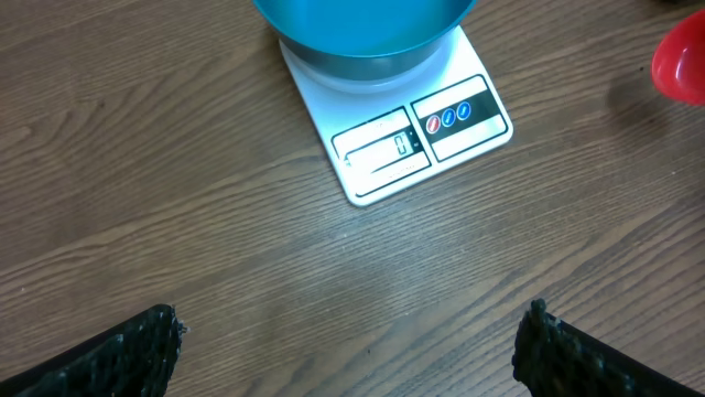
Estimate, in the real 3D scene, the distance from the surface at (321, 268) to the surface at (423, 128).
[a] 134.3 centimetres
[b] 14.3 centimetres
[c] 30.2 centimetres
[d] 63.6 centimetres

b

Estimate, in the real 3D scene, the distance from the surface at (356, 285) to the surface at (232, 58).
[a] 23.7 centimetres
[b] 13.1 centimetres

a

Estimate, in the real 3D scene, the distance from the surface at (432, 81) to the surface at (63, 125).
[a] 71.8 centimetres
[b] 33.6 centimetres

b

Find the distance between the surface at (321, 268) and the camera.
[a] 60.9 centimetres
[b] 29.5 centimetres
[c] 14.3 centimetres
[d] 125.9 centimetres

b

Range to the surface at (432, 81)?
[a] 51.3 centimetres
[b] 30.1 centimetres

b

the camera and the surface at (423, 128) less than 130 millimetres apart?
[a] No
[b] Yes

a

